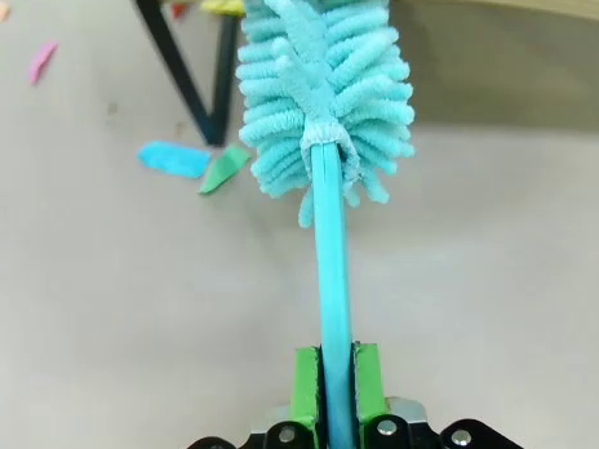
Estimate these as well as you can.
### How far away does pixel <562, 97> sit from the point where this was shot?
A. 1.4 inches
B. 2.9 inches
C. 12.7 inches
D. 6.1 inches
C

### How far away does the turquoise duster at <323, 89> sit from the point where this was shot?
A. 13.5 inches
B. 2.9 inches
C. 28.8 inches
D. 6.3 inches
D

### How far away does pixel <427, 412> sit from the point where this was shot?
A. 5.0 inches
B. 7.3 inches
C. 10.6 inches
C

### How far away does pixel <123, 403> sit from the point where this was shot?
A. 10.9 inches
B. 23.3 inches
A

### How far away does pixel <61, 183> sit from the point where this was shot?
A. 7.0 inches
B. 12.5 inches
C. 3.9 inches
B

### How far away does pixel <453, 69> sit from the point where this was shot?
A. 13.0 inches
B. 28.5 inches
A

